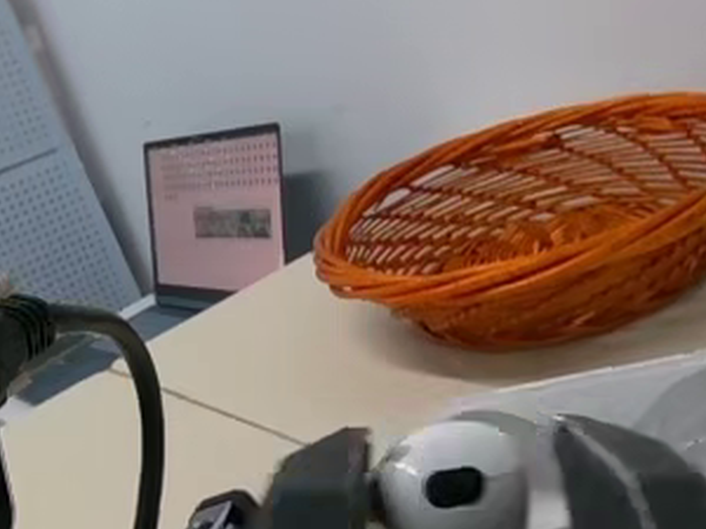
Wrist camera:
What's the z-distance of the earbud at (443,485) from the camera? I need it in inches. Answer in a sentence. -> The earbud at (443,485) sits about 3.8 in away.
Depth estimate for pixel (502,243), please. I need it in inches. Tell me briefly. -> Roughly 24.7 in from the viewpoint.
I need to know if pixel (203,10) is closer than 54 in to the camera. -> Yes
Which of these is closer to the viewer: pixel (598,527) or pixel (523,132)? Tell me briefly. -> Pixel (598,527), it seems.
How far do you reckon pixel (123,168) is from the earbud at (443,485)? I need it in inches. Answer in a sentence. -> My estimate is 48.2 in.
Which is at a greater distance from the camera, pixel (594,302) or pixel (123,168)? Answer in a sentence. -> Pixel (123,168) is more distant.
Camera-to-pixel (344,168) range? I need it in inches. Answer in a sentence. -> I'd say 36.5 in.
